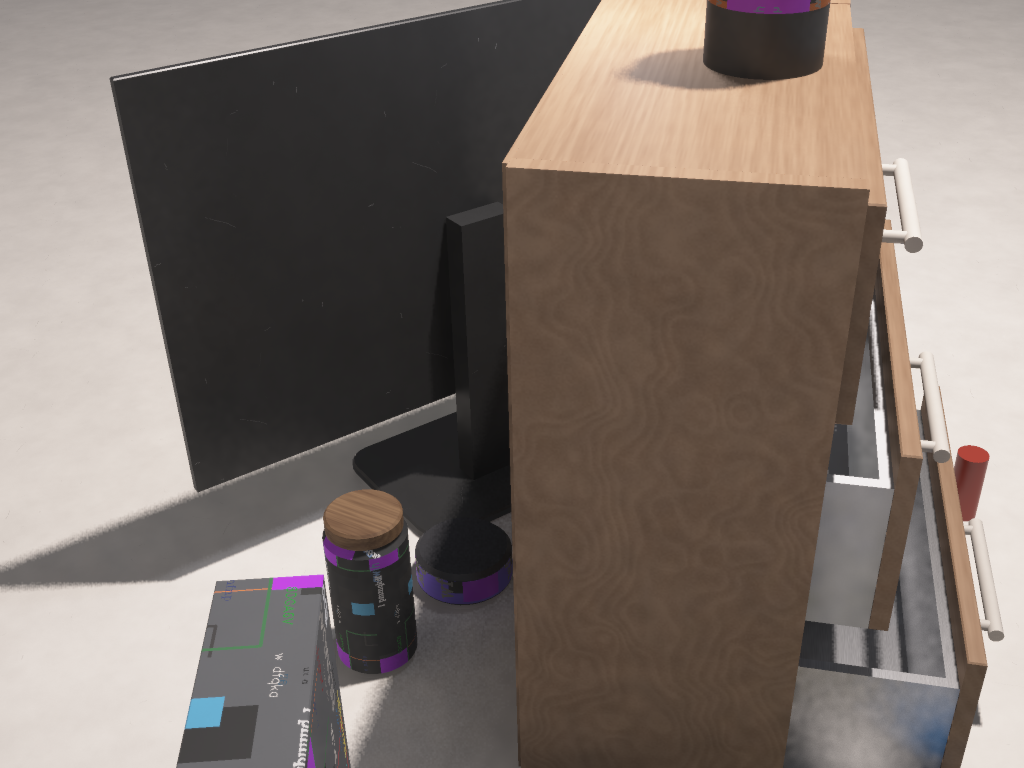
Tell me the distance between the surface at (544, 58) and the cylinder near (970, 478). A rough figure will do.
538 millimetres
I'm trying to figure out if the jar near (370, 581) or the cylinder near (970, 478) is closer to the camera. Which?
the jar
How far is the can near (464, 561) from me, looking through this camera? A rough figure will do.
998 millimetres
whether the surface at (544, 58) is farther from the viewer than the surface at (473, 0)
no
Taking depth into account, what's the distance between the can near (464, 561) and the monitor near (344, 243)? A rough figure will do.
288 millimetres
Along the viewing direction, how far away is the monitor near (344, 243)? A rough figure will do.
966 millimetres
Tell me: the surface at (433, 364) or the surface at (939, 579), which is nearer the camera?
the surface at (939, 579)
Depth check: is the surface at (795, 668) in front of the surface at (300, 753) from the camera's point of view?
no
